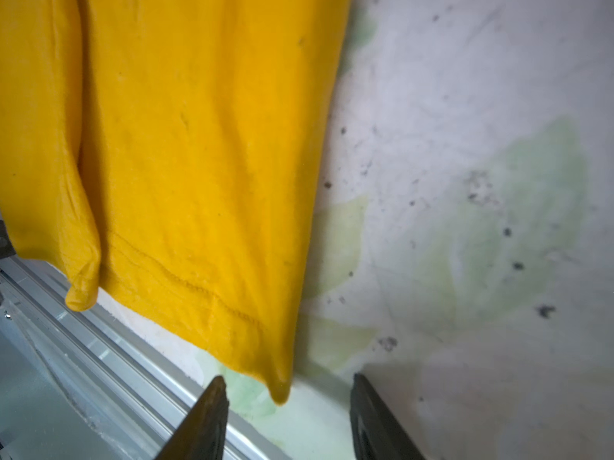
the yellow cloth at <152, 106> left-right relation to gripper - Left
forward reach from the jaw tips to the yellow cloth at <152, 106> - 4.8 cm
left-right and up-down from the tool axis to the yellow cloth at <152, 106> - Left 5.0 cm, up 8.6 cm
